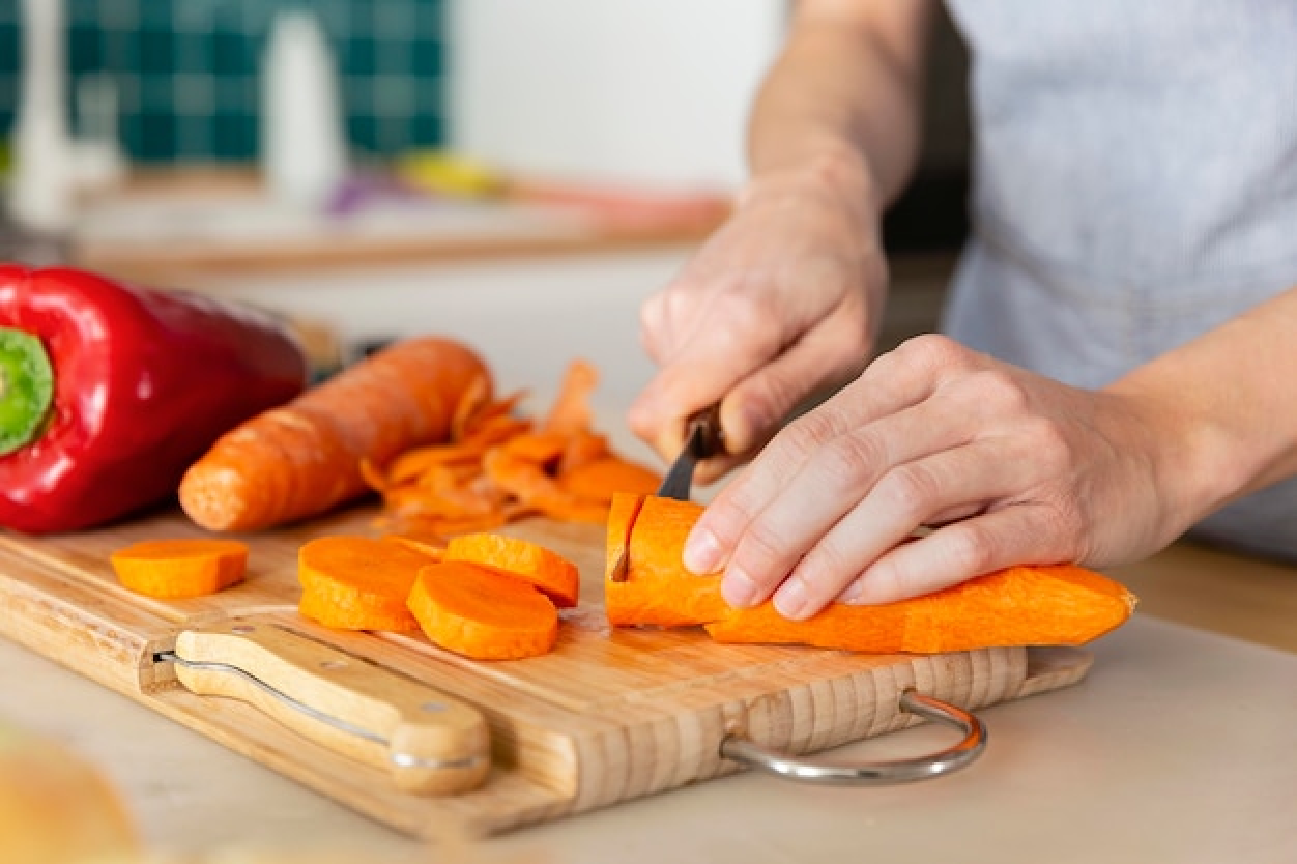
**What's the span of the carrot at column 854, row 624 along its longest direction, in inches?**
6.2 in

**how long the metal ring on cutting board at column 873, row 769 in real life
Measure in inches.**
2.9 in

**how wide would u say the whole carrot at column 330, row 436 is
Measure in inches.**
1.6 in

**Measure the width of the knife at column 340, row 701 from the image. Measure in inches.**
1.0 in

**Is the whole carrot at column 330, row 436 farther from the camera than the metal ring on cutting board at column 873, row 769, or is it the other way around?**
The whole carrot

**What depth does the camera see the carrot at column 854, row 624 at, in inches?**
33.8 in

